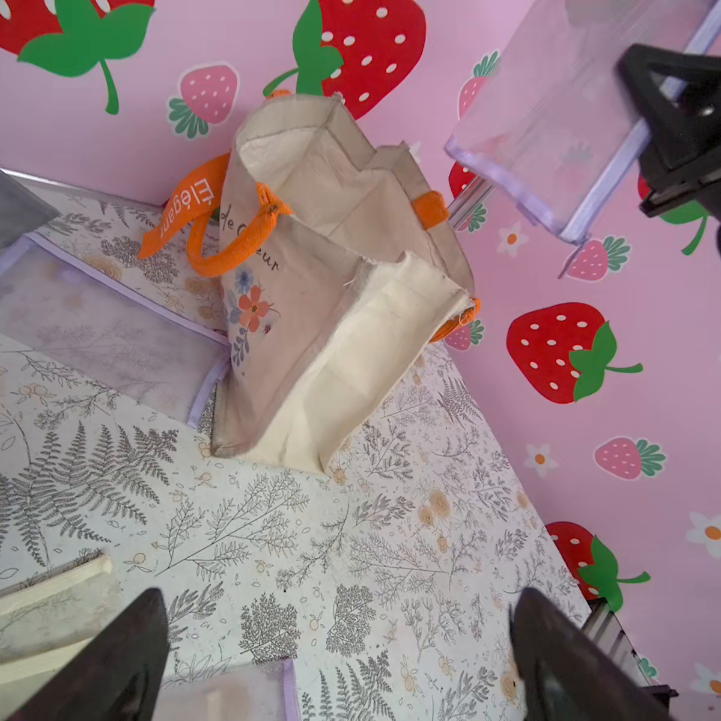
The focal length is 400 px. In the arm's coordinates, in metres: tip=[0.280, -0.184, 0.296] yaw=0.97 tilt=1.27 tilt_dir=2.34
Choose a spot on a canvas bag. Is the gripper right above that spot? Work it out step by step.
Canvas bag: at (327, 349)
Spot straight below the gripper: (115, 711)
Error right in the image ≈ 0.057 m
Error up in the image ≈ 0.212 m
Image right, in the arm's axes = (cos(yaw), sin(yaw)) = (cos(0.97), sin(0.97)) = (0.565, 0.825)
Image up, in the arm's axes = (-sin(yaw), cos(yaw)) = (-0.825, 0.565)
Move = error right × image right + error up × image up = 0.057 × (0.565, 0.825) + 0.212 × (-0.825, 0.565) = (-0.143, 0.167) m
Target = tip + move = (0.280, -0.184) + (-0.143, 0.167) = (0.137, -0.017) m
Distance to move = √((-0.143)² + 0.167²) = 0.220 m
Lined up (within 0.02 m)? 0.220 ≥ 0.02, so no
